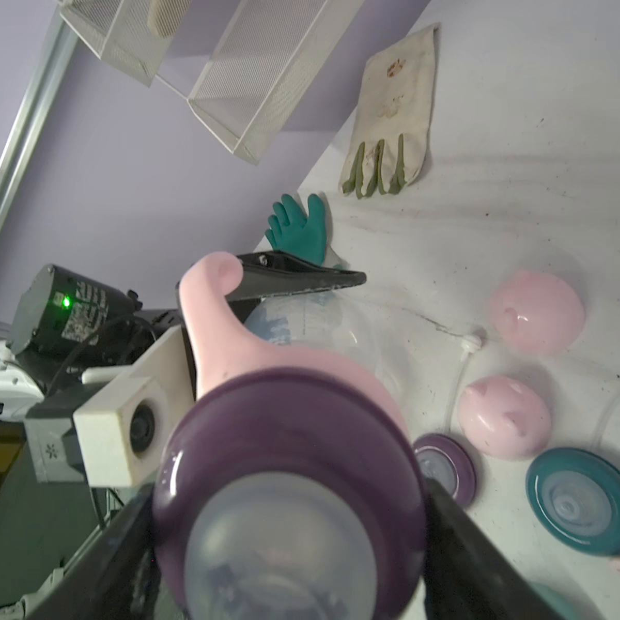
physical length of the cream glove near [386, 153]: 24 centimeters
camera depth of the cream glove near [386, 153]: 50 centimeters
